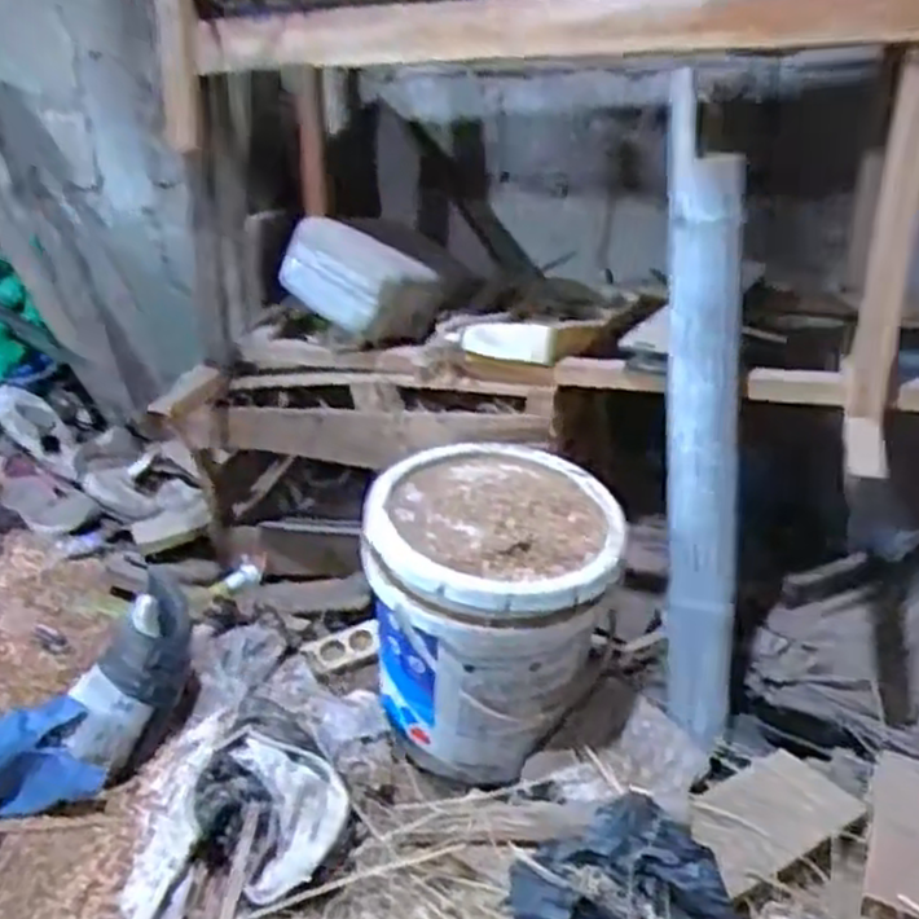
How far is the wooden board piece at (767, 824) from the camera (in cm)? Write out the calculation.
Endpoints: (724, 885), (862, 801)
Real size ≈ 18.4 cm
Apparent size = √((862 − 724)² + (885 − 801)²) = 162 px
Focal length ≈ 960 px
Distance = focal length × real size ÷ apparent size = 960 × 18.4 ÷ 162 = 109.0 cm
